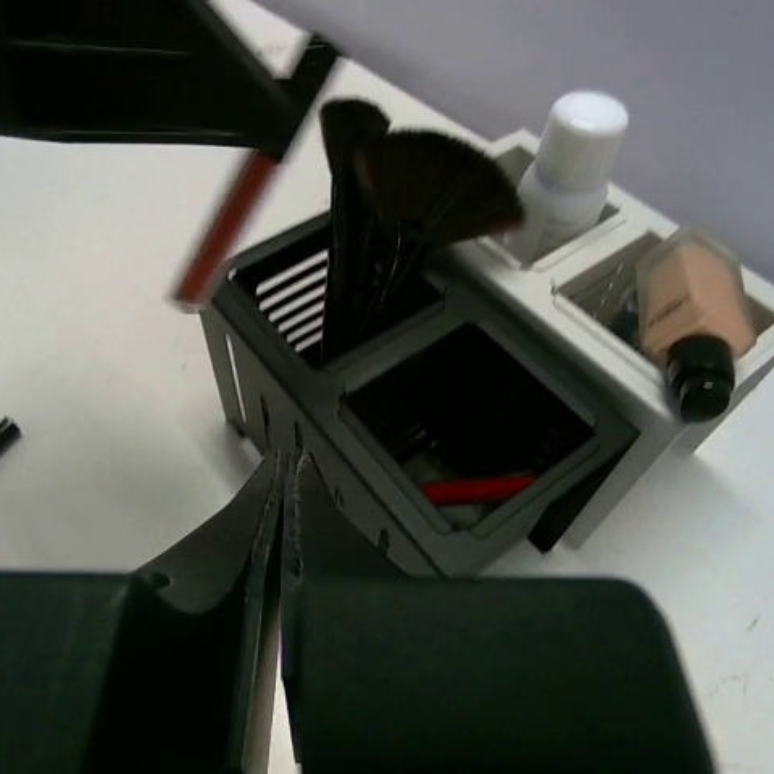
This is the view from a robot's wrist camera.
point-to-point distance the black cap at x=700, y=363–the red pencil at x=5, y=434 ... 386 mm
the black cap at x=700, y=363 longest dimension ... 35 mm
farther object (the white bottle | the red pencil at x=5, y=434) ... the red pencil
